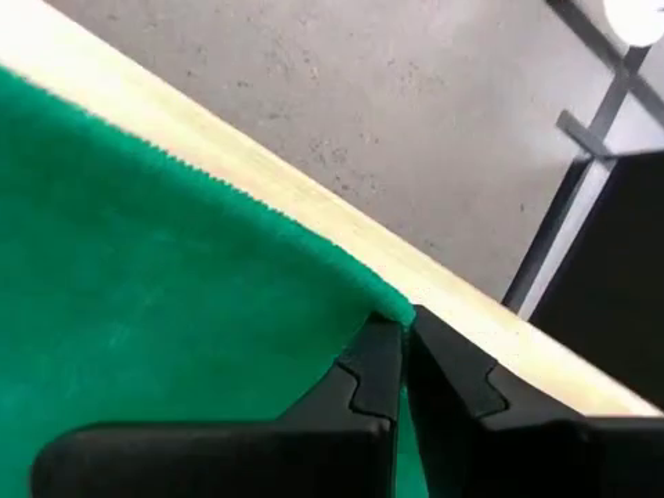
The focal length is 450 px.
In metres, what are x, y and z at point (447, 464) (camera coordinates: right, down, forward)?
(0.018, 0.034, 0.069)

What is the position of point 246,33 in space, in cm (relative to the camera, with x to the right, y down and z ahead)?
(-17.0, -43.7, 92.1)

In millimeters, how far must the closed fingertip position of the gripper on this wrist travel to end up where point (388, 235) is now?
48

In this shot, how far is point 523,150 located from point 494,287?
387mm

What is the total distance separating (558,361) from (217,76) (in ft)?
2.94

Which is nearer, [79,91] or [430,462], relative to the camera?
[430,462]

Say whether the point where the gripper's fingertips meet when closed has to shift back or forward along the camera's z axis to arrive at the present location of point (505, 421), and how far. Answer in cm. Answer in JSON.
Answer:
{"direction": "back", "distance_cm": 5.3}

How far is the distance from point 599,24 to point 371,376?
1562 mm

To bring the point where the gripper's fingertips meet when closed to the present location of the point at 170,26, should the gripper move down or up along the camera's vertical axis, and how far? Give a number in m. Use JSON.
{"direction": "up", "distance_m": 0.441}

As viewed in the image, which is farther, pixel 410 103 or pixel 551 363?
pixel 410 103

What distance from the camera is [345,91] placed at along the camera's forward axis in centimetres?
101.1

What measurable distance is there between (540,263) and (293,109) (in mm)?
790

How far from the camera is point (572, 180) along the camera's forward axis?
4.136 feet

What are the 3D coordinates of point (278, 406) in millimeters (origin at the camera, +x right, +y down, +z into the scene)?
(-16, 47, 136)

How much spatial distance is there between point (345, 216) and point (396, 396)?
0.282ft

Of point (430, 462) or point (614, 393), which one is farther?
point (614, 393)

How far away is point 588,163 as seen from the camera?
1.28 meters

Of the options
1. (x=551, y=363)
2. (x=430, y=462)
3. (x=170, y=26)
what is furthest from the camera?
(x=170, y=26)

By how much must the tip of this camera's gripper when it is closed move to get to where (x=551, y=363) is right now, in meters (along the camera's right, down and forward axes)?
(0.069, 0.026, 0.063)

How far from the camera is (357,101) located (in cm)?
102.4

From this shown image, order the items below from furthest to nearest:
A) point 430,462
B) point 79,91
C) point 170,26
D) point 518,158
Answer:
point 518,158 → point 170,26 → point 79,91 → point 430,462

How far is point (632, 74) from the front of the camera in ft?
4.28

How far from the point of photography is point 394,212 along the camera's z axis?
1.09 meters

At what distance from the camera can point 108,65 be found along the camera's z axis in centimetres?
11.9

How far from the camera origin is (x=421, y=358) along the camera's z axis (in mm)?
82

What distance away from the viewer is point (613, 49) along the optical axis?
1.27 m

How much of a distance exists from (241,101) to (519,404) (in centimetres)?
95.9
